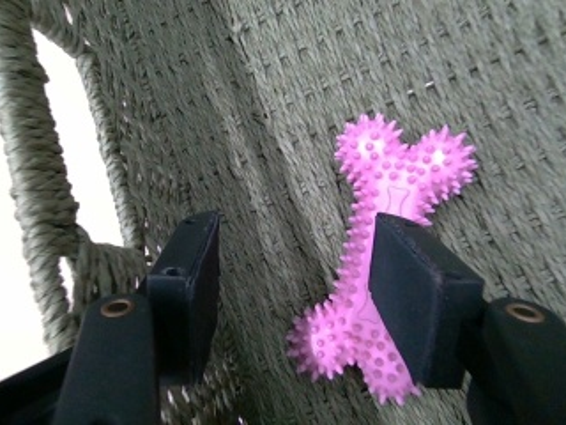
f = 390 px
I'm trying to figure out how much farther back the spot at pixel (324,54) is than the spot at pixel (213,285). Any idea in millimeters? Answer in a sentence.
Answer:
I'd say 117mm.
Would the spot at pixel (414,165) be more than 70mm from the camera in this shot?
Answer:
yes
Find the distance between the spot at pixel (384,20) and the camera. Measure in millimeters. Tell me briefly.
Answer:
About 202mm from the camera.
